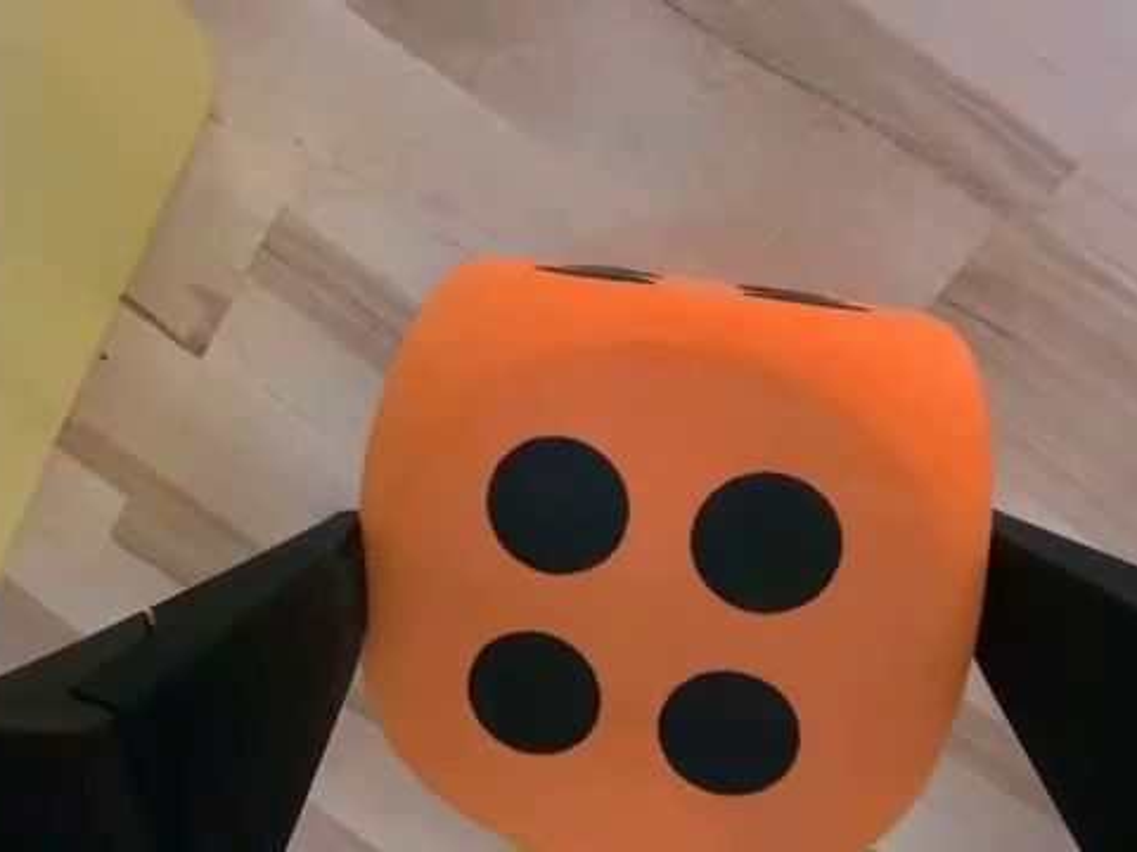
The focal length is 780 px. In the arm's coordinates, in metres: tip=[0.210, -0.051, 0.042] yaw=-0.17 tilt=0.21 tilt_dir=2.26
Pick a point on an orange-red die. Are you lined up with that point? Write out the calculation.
Orange-red die: at (676, 505)
Going straight down, the gripper lands at: (675, 557)
Gap right in the image: about 0.001 m
Gap up in the image: about 0.013 m
Image right, in the arm's axes = (cos(yaw), sin(yaw)) = (cos(-0.17), sin(-0.17)) = (0.986, -0.169)
Image up, in the arm's axes = (-sin(yaw), cos(yaw)) = (0.169, 0.986)
Move = gap right * image right + gap up * image up = 0.001 * (0.986, -0.169) + 0.013 * (0.169, 0.986) = (0.003, 0.013) m
Goal = tip + move = (0.210, -0.051) + (0.003, 0.013) = (0.213, -0.038) m
Distance to move = sqrt(0.003^2 + 0.013^2) = 0.013 m
Lined up (within 0.02 m)? 0.013 < 0.02, so yes
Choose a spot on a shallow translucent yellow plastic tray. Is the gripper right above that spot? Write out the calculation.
Shallow translucent yellow plastic tray: at (29, 98)
Going straight down, the gripper lands at: (675, 557)
Gap right in the image: about -0.105 m
Gap up in the image: about 0.065 m
Image right, in the arm's axes = (cos(yaw), sin(yaw)) = (cos(-0.17), sin(-0.17)) = (0.986, -0.169)
Image up, in the arm's axes = (-sin(yaw), cos(yaw)) = (0.169, 0.986)
Move = gap right * image right + gap up * image up = -0.105 * (0.986, -0.169) + 0.065 * (0.169, 0.986) = (-0.093, 0.082) m
Goal = tip + move = (0.210, -0.051) + (-0.093, 0.082) = (0.117, 0.031) m
Distance to move = sqrt((-0.093)^2 + 0.082^2) = 0.124 m
Lined up (within 0.02 m)? 0.124 >= 0.02, so no
